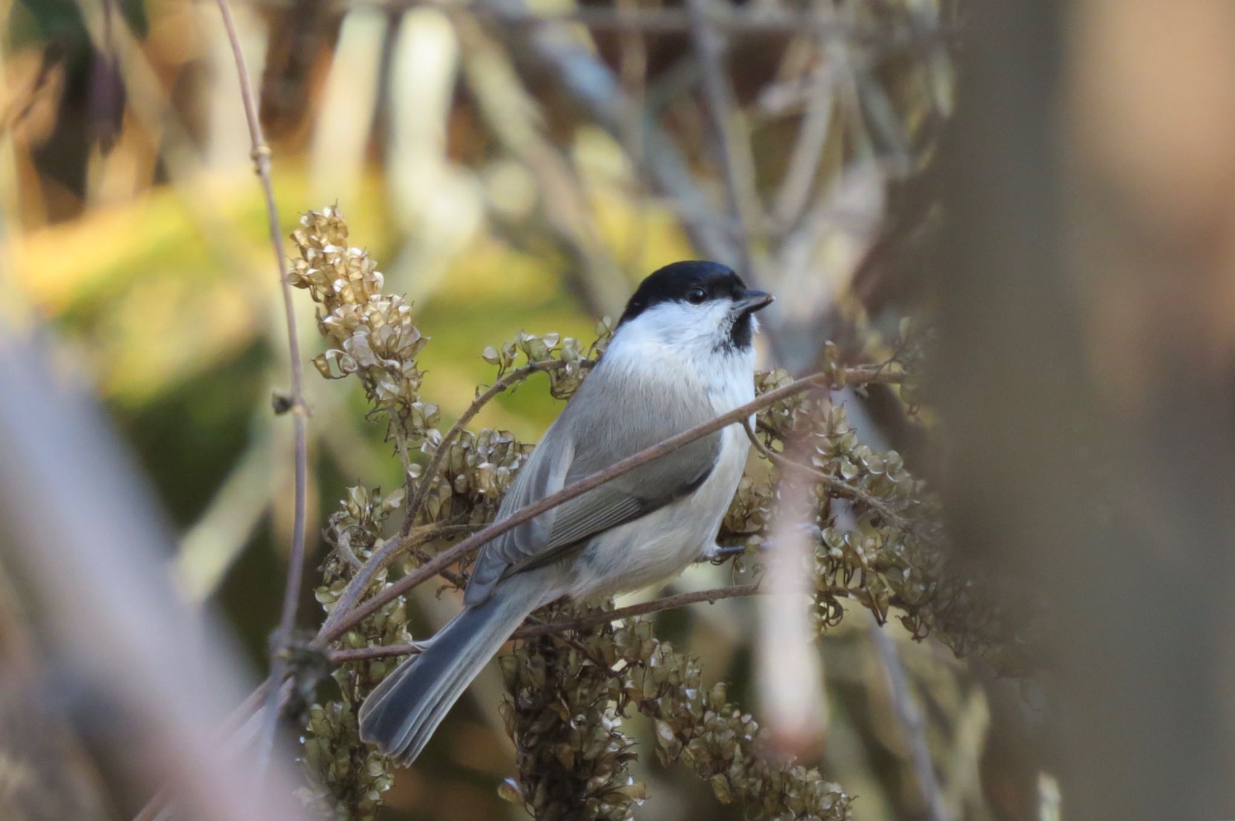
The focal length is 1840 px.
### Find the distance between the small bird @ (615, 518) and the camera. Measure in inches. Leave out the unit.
13.6

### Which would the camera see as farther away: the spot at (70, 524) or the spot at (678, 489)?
spot at (678, 489)

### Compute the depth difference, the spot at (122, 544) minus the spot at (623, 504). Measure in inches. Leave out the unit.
-7.4

